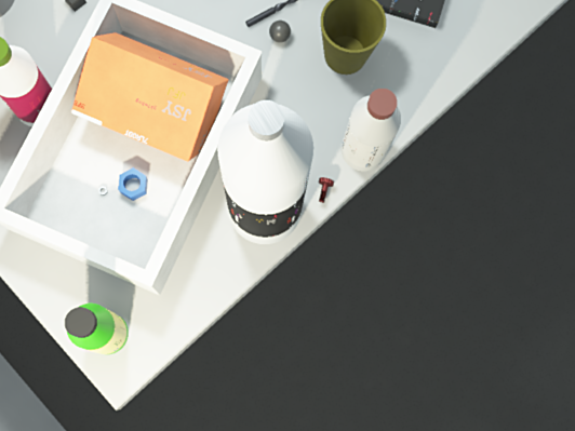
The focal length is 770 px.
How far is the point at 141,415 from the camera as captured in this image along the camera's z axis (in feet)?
5.12

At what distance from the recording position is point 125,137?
0.95 metres

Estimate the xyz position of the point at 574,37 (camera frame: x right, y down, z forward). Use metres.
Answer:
(0.655, -0.407, 1.785)

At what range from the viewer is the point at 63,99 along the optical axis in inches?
34.98

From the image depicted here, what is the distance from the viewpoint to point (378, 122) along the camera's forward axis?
0.82 metres

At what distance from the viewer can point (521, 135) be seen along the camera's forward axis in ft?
5.66

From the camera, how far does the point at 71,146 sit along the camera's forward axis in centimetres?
94.4

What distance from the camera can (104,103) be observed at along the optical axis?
0.88 m

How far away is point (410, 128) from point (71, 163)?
1.371 ft

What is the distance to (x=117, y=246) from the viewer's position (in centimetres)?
91.7

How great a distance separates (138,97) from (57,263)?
220mm

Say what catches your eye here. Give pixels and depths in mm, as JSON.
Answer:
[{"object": "nut", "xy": [128, 176], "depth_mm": 924}, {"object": "ball", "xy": [280, 31], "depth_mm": 962}]

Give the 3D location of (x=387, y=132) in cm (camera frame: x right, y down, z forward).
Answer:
(10.7, -8.9, 83.6)
